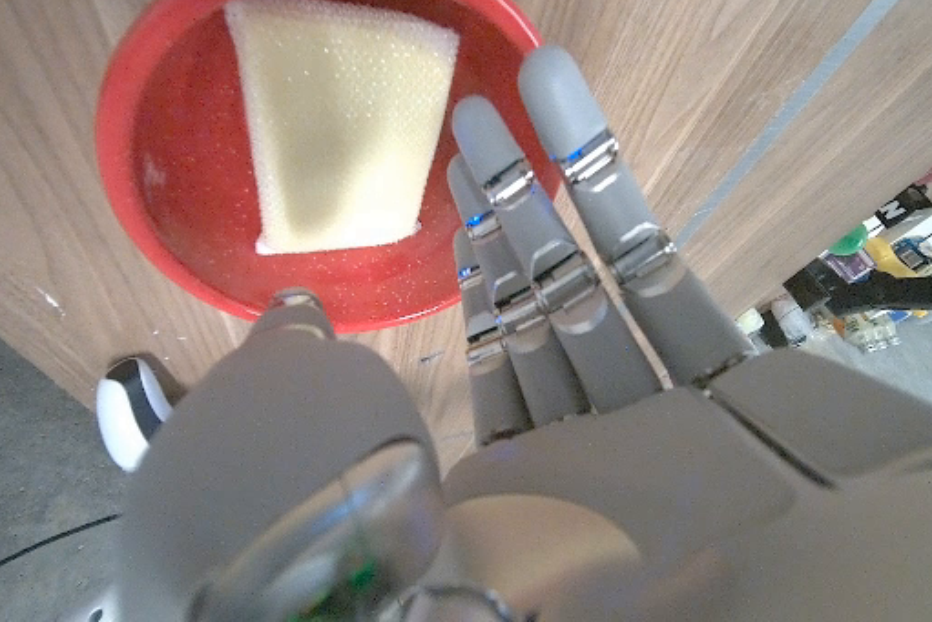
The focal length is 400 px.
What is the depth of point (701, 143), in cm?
26.4
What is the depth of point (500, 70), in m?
0.153
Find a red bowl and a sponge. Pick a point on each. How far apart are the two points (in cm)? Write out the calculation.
Red bowl: at (170, 117), depth ≈ 13.3 cm
Sponge: at (345, 64), depth ≈ 13.3 cm
Offset in the image plane ≈ 6.0 cm
Depth offset = 13.3 − 13.3 = 0.0 cm
Distance = √(offset in the image plane² + depth offset²) = √(6.0² + 0.0²) = 6.0 cm
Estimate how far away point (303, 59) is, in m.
0.128
